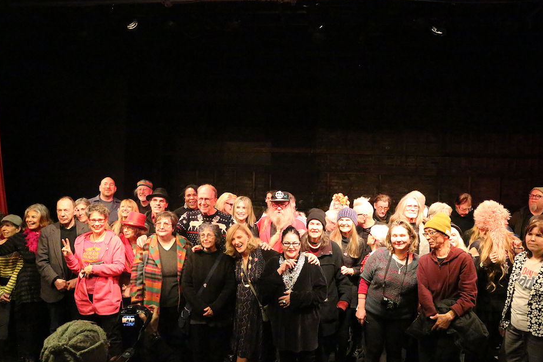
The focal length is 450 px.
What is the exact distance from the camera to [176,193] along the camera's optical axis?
28.3ft

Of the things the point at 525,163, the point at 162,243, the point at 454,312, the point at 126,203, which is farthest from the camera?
the point at 525,163

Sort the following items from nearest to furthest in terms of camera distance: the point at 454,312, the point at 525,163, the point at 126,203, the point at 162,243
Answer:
the point at 454,312, the point at 162,243, the point at 126,203, the point at 525,163

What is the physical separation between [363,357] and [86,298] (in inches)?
111

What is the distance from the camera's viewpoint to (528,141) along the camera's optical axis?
7866 millimetres

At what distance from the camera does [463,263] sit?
3704 mm

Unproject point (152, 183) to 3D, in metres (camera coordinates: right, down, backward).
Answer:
(-2.21, 0.05, -8.47)

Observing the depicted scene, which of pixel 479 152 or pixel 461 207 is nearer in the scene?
pixel 461 207

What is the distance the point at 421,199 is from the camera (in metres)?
5.44

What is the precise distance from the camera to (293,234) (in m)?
3.85

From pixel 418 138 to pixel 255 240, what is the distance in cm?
509

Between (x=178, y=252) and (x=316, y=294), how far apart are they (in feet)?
4.50

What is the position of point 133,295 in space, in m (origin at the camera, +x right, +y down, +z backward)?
(-1.28, 1.07, -4.23)

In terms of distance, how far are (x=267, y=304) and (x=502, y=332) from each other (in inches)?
90.1

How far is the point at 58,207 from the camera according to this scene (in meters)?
4.74

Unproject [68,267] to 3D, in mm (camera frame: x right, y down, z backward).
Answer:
(-2059, 883, -4628)

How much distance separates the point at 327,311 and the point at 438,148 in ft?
16.7

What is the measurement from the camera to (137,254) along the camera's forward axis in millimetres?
4305

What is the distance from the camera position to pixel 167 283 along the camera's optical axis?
14.0 feet

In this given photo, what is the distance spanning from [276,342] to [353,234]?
1342 mm

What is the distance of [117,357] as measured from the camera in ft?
13.5

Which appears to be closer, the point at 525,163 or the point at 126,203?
the point at 126,203

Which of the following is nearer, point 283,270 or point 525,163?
point 283,270
